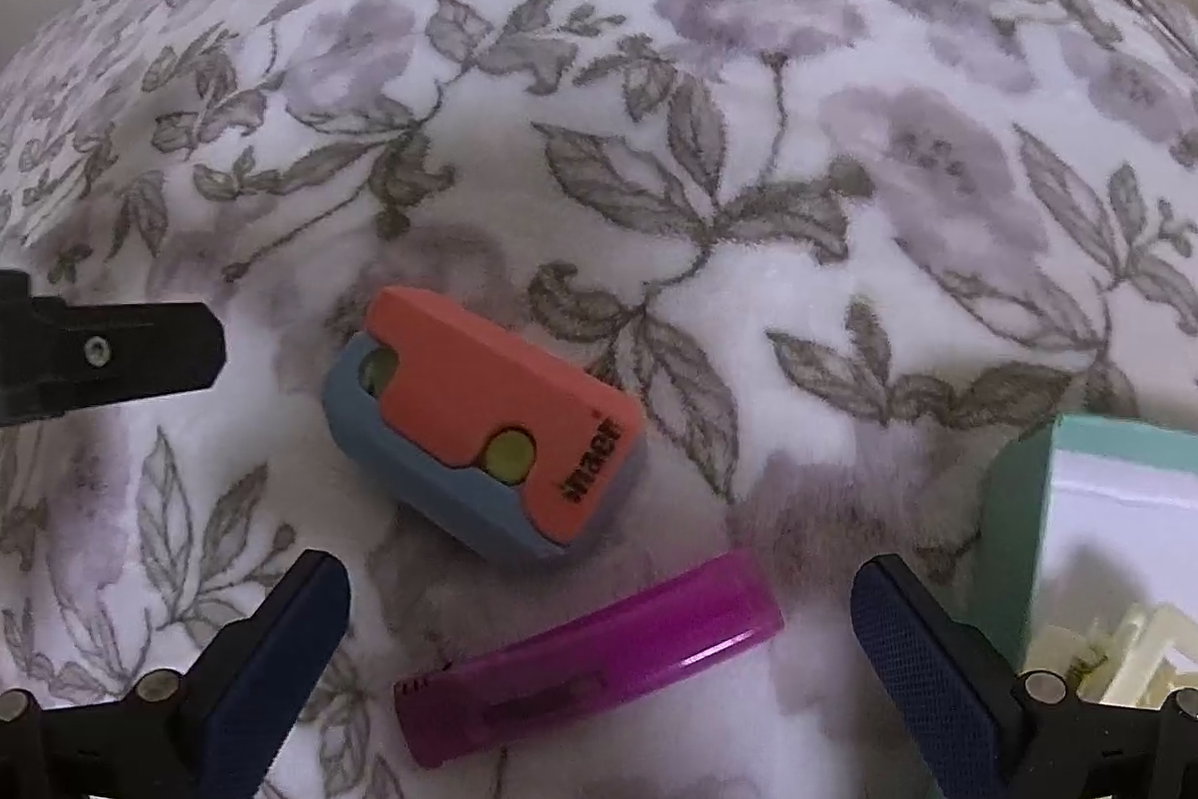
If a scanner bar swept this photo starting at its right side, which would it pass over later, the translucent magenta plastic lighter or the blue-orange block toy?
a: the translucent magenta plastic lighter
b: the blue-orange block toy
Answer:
b
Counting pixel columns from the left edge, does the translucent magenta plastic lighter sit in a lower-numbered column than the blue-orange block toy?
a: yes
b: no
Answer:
b
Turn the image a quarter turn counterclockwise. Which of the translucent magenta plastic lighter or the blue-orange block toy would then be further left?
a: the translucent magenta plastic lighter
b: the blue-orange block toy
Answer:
b
